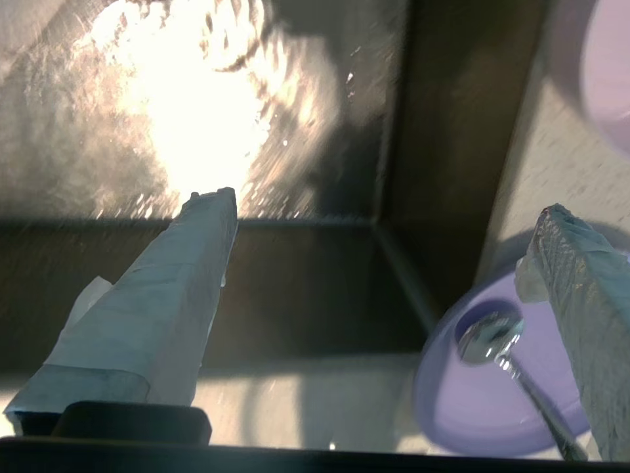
Q1. Which is closer to the camera if you compare the lavender plate near (489, 406) and the surface at (351, 69)?
A1. The lavender plate near (489, 406)

Q2. Which is closer to the camera if you compare the surface at (88, 263) and the surface at (234, 336)?
A2. The surface at (234, 336)

Q3. Could you estimate how far the surface at (186, 62) is from the camera?
A3. Around 39.2 cm

